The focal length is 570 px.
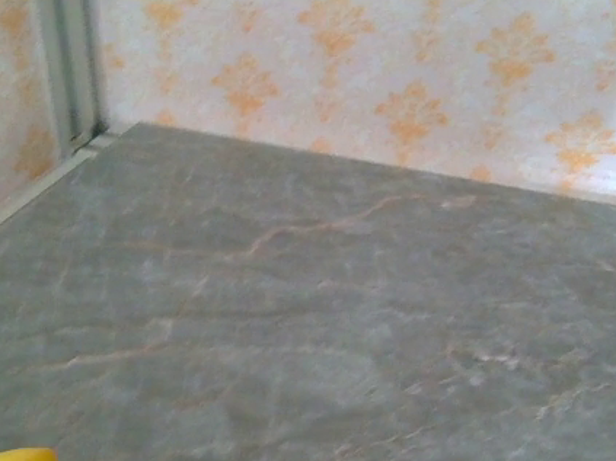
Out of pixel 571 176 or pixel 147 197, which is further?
pixel 571 176

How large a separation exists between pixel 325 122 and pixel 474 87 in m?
0.127

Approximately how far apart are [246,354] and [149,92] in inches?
12.91

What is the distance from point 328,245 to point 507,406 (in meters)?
0.152

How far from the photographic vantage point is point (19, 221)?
35.8 cm

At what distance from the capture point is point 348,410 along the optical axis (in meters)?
0.250

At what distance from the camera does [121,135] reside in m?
0.478

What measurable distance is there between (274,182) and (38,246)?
170 mm

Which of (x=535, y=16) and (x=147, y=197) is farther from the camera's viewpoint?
(x=535, y=16)

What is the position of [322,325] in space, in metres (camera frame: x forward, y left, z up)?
(0.299, -0.008, -0.050)

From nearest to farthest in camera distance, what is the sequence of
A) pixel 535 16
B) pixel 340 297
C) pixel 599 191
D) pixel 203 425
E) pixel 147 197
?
1. pixel 203 425
2. pixel 340 297
3. pixel 147 197
4. pixel 535 16
5. pixel 599 191

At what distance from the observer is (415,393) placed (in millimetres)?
262

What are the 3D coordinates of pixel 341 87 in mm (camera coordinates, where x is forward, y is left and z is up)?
(485, -29, 119)

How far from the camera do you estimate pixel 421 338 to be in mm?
296

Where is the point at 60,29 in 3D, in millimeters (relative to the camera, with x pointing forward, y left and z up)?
(476, 198, 161)

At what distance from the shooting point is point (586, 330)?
31.3 cm

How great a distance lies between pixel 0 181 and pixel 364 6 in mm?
313

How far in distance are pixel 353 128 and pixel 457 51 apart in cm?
10.6

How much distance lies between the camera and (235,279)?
32.7cm

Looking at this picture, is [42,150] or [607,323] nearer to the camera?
[607,323]

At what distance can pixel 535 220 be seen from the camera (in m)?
0.422

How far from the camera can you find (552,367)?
285mm

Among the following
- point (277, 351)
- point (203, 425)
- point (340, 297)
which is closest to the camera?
point (203, 425)
